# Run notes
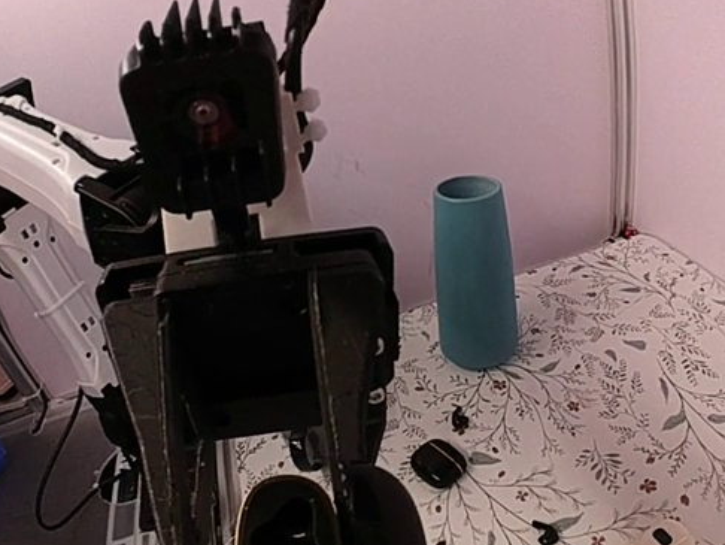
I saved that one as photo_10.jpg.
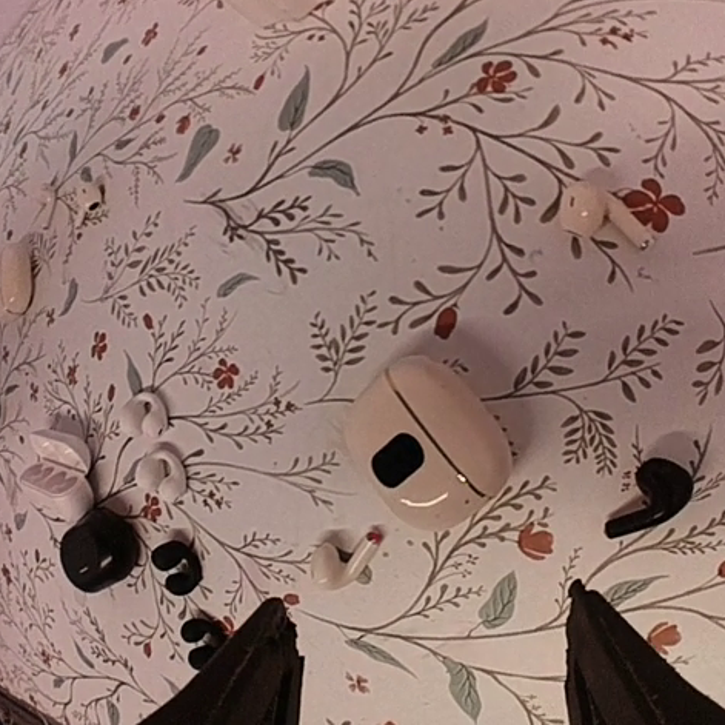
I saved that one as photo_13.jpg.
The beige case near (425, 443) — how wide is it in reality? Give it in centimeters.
5.1 centimetres
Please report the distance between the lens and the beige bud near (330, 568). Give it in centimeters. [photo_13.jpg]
17.9 centimetres
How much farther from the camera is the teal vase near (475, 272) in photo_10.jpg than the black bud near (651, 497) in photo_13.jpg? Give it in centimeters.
38.5 centimetres
